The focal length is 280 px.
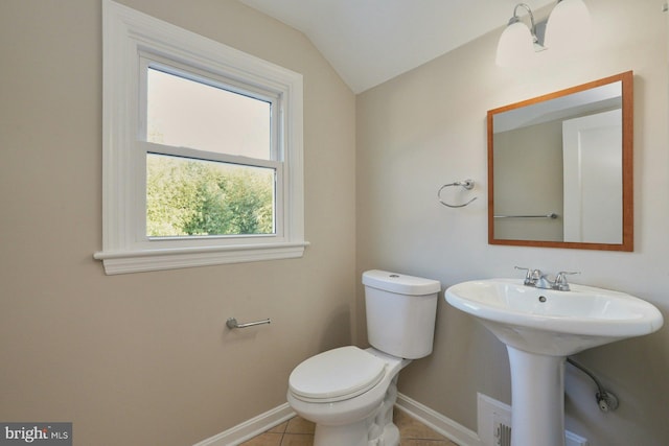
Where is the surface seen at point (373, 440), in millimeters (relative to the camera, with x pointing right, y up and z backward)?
(185, -1024, -1333)

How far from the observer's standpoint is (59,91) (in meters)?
1.03

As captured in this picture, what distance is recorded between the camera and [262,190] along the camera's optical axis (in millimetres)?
1619

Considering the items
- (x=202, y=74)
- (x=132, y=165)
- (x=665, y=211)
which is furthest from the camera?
(x=202, y=74)

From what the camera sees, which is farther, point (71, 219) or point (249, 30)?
point (249, 30)

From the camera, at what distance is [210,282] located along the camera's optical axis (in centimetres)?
136

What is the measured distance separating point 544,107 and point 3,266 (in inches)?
82.7

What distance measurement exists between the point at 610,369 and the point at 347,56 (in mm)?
1964

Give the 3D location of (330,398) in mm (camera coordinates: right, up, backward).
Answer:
(-14, -680, -1096)

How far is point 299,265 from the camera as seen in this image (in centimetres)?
169

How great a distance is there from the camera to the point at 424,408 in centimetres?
159

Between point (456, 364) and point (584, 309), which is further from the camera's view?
point (456, 364)

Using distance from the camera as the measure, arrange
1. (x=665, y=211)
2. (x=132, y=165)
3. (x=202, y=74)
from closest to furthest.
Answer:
(x=665, y=211)
(x=132, y=165)
(x=202, y=74)

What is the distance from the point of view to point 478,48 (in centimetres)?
138

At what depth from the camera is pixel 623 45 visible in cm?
101

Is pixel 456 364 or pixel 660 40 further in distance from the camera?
pixel 456 364

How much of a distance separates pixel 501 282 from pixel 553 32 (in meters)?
0.97

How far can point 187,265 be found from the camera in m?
1.30

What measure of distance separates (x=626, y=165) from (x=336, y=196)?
136cm

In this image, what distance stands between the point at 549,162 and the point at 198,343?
69.4 inches

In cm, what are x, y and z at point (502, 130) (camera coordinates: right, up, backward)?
(77, 43, -131)

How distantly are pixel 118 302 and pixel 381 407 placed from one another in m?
1.28

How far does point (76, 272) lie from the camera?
1056 mm
